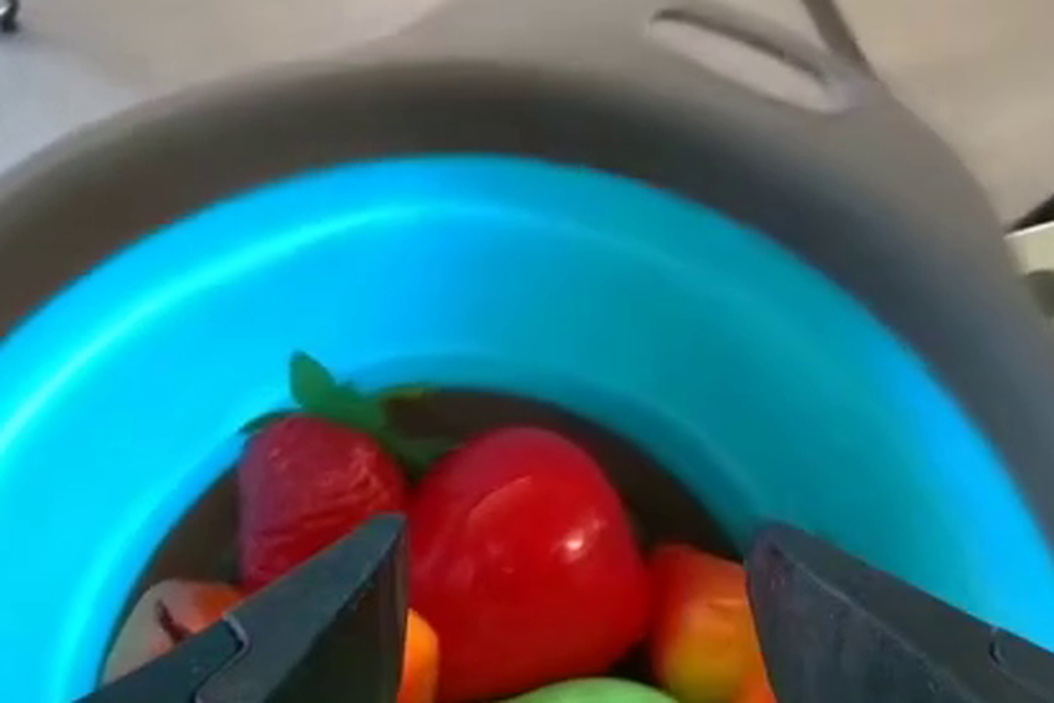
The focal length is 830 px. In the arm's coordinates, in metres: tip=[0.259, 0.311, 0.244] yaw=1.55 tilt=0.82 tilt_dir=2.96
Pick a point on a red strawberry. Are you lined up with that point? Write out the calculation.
Red strawberry: at (322, 480)
Going straight down, the gripper lands at: (512, 641)
Error right in the picture ≈ -0.038 m
Error up in the picture ≈ 0.026 m
Picture right, in the arm's axes = (cos(yaw), sin(yaw)) = (cos(1.55), sin(1.55)) = (0.021, 1.000)
Picture up, in the arm's axes = (-sin(yaw), cos(yaw)) = (-1.000, 0.021)
Move = error right × picture right + error up × picture up = -0.038 × (0.021, 1.000) + 0.026 × (-1.000, 0.021) = (-0.027, -0.037) m
Target = tip + move = (0.259, 0.311) + (-0.027, -0.037) = (0.232, 0.274) m
Distance to move = √((-0.027)² + (-0.037)²) = 0.046 m
Lined up (within 0.02 m)? 0.046 ≥ 0.02, so no
